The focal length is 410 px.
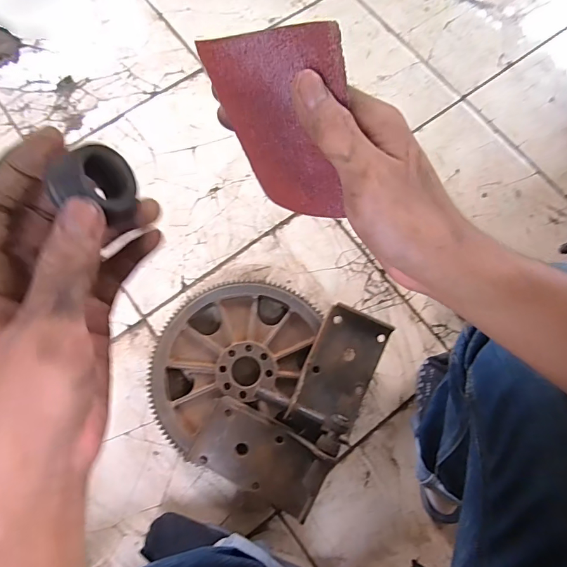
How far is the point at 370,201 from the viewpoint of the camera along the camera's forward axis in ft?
0.602

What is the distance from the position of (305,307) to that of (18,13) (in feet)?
3.107

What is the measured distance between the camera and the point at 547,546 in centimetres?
30.7

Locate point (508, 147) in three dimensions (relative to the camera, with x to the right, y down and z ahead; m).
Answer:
(0.462, -0.277, 0.844)

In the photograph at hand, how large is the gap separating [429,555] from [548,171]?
752 mm

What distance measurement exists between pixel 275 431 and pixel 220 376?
5.05 inches

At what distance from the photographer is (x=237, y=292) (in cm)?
71.0

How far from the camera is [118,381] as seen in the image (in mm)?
707

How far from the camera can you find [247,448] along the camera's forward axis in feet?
1.999

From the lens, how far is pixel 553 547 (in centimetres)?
30.4

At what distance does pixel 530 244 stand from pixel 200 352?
25.55 inches

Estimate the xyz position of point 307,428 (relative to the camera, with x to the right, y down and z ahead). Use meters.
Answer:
(0.037, 0.223, 0.614)

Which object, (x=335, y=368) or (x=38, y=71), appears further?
(x=38, y=71)

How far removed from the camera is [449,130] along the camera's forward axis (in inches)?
33.04

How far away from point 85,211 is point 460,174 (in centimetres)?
82.1

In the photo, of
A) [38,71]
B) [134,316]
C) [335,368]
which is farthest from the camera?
[38,71]

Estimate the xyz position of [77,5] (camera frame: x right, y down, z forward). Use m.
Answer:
(-0.469, -0.630, 0.972)

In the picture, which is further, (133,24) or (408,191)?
(133,24)

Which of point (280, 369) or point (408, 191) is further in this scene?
point (280, 369)

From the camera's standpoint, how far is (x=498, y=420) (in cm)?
32.0

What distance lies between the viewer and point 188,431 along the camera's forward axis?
64.4 cm

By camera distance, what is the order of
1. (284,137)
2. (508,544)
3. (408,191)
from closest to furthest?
(408,191)
(284,137)
(508,544)

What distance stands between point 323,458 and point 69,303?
1.662 ft
